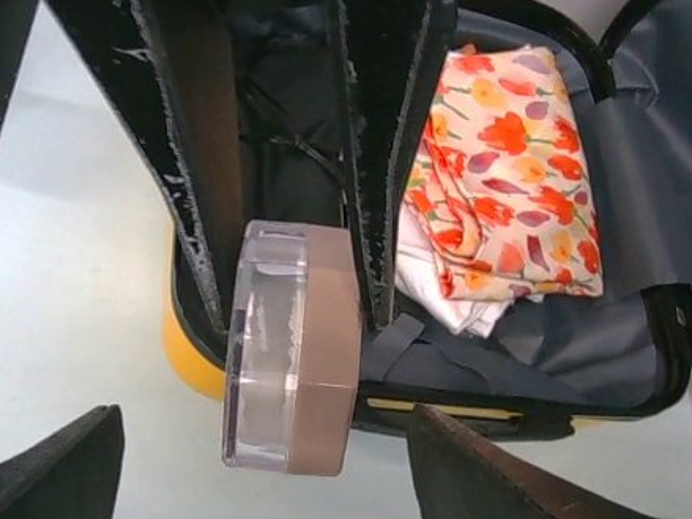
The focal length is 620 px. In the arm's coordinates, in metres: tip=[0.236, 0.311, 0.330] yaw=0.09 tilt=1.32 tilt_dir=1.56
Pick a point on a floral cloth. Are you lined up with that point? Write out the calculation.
Floral cloth: pixel (498, 194)
Where the gripper would land, going straight down: (263, 419)
Gap right in the image ≈ 0.257 m
Gap up in the image ≈ 0.261 m
Image right, in the arm's axes = (cos(yaw), sin(yaw)) = (cos(0.09), sin(0.09)) = (0.996, 0.090)
Image up, in the arm's axes = (-sin(yaw), cos(yaw)) = (-0.090, 0.996)
Move = gap right * image right + gap up * image up = 0.257 * (0.996, 0.090) + 0.261 * (-0.090, 0.996) = (0.232, 0.283) m
New position = tip + move = (0.236, 0.311) + (0.232, 0.283) = (0.468, 0.594) m
Distance to move = sqrt(0.232^2 + 0.283^2) = 0.366 m
Lined up (within 0.02 m)? 0.366 >= 0.02, so no
